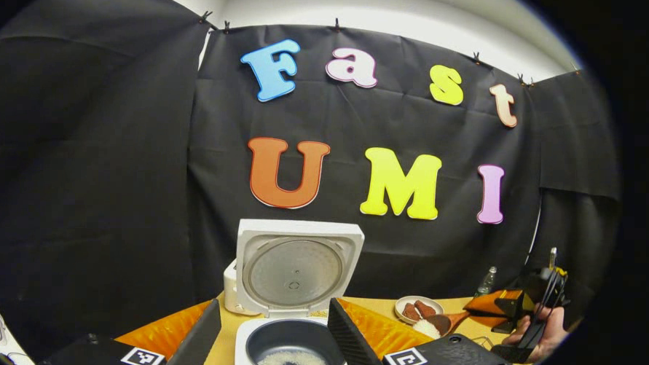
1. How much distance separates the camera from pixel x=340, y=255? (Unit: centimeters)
From the viewpoint of this photo, pixel x=340, y=255 is 44.2 cm away.
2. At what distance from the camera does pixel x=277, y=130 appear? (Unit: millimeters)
The camera is separated from pixel x=277, y=130 by 959 mm.
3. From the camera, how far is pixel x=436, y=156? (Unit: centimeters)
Pixel x=436, y=156 appears at a camera distance of 95.9 cm.
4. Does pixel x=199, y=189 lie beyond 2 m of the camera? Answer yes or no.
no
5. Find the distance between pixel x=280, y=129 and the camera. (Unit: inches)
Seen from the camera, pixel x=280, y=129 lies at a depth of 37.8 in.
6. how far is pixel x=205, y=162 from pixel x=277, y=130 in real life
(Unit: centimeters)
From pixel x=277, y=130 to pixel x=205, y=162 it is 34.6 cm.
